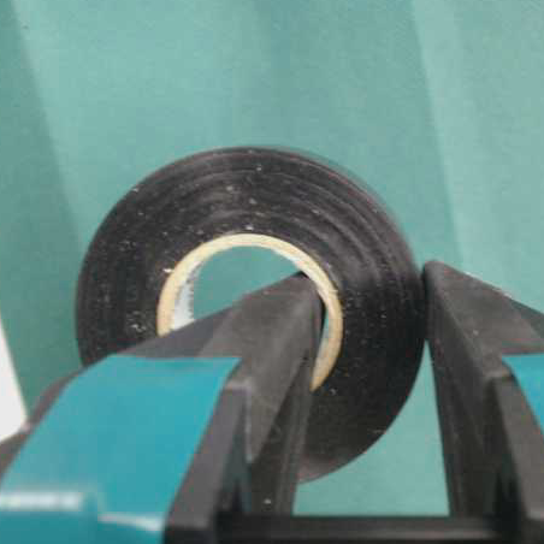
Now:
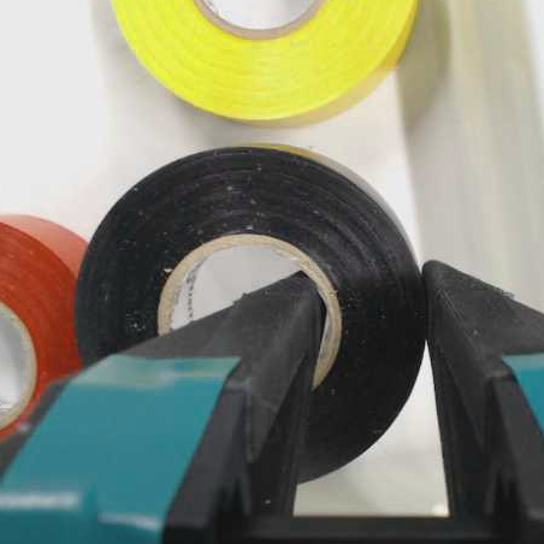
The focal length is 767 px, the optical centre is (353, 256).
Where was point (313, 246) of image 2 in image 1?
moved
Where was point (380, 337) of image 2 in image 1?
moved
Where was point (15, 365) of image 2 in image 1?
out of view
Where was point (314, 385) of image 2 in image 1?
moved
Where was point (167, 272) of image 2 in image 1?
moved
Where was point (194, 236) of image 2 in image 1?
moved
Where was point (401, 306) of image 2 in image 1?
moved
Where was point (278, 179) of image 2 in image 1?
moved
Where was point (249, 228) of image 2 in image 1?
moved
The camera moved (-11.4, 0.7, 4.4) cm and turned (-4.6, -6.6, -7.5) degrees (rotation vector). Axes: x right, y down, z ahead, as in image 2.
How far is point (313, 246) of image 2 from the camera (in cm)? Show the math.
Same point in image 1: it moved, so can't triangulate
Estimated depth ≈ 13.7 cm
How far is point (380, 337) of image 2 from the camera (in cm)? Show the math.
Same point in image 1: it moved, so can't triangulate
Estimated depth ≈ 14.1 cm
